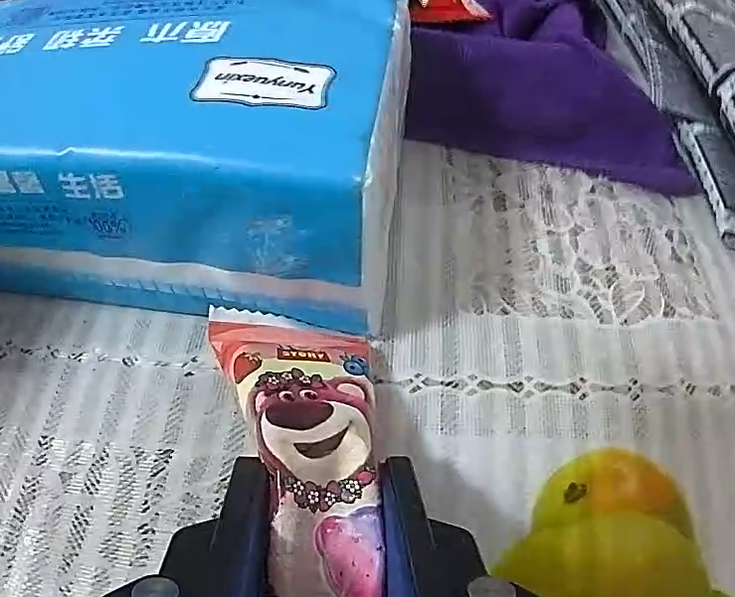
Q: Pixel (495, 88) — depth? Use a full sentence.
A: Pixel (495, 88) appears at a camera distance of 7.1 inches.
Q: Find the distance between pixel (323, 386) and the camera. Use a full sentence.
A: From the lens, pixel (323, 386) is about 5.0 inches away.
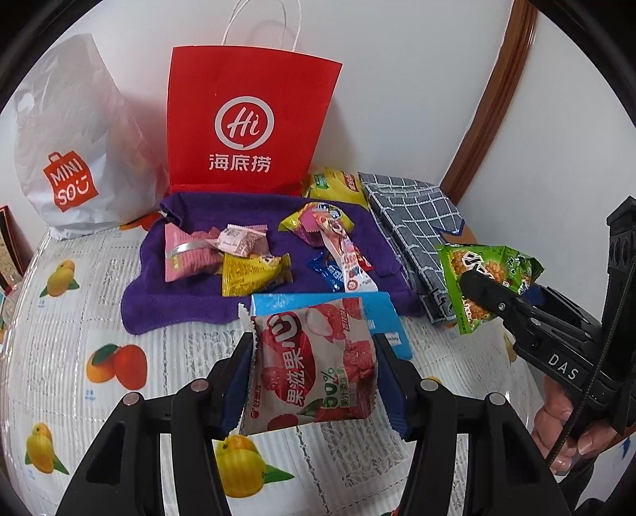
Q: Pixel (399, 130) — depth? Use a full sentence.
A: Pixel (399, 130) appears at a camera distance of 18.6 inches.
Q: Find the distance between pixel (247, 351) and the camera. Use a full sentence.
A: From the lens, pixel (247, 351) is about 3.9 inches away.
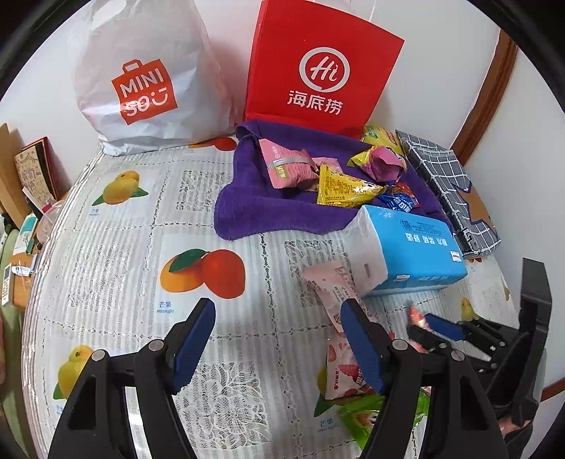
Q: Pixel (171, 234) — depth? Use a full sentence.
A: Pixel (171, 234) appears at a camera distance of 8.4 inches.
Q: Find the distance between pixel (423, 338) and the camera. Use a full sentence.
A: From the lens, pixel (423, 338) is about 6.6 inches away.
